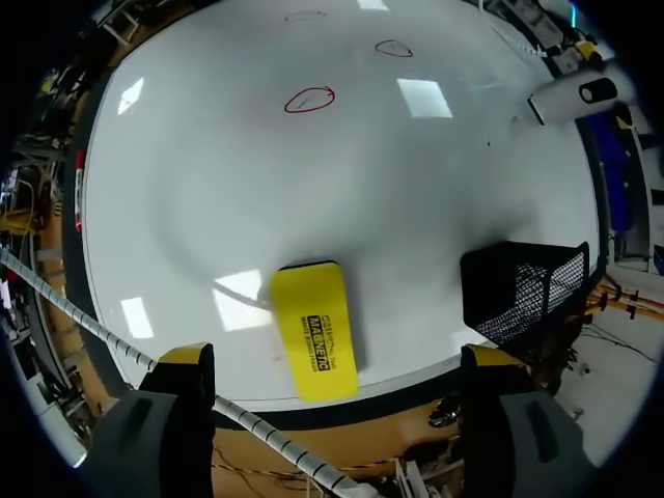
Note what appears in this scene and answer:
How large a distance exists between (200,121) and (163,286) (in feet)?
0.524

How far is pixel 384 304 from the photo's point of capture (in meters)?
0.171

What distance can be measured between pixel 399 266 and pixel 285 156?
0.125 meters

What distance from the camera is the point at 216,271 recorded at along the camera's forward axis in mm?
160

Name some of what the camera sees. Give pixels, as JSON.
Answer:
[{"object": "ribbed white cable", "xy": [83, 315]}]

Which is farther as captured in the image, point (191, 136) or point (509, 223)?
point (509, 223)

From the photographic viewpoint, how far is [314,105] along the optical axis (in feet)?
0.503

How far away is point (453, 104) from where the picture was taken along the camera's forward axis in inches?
6.25

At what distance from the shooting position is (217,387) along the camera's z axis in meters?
0.169

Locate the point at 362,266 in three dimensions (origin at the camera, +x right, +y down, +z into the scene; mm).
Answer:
(19, 9, 167)

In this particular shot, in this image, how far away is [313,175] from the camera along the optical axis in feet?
0.521

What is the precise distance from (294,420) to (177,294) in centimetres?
17.4

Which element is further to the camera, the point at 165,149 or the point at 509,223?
the point at 509,223

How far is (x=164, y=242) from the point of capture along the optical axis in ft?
0.507

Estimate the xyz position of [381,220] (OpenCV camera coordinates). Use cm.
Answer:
(3.4, -2.6, 16.5)

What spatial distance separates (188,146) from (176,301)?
14.3 centimetres

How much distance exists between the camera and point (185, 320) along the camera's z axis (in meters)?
0.162
